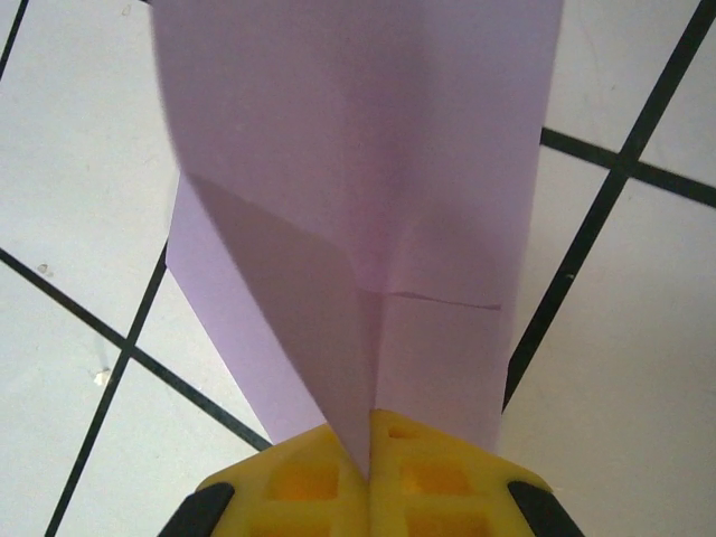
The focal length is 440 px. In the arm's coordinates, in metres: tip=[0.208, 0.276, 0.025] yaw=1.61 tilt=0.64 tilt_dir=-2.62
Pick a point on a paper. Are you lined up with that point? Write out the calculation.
Paper: pixel (369, 167)
Where the gripper would land if lowered straight down: (387, 419)
Offset right in the image ≈ -0.002 m
Offset up in the image ≈ 0.062 m
Image right, in the arm's axes = (cos(yaw), sin(yaw)) = (cos(1.61), sin(1.61)) = (-0.039, 0.999)
Image up, in the arm's axes = (-sin(yaw), cos(yaw)) = (-0.999, -0.039)
Move = offset right * image right + offset up * image up = -0.002 * (-0.039, 0.999) + 0.062 * (-0.999, -0.039) = (-0.062, -0.004) m
Target = tip + move = (0.208, 0.276) + (-0.062, -0.004) = (0.146, 0.272) m
Distance to move = sqrt((-0.062)^2 + (-0.004)^2) = 0.062 m
Lined up (within 0.02 m)? 0.062 >= 0.02, so no
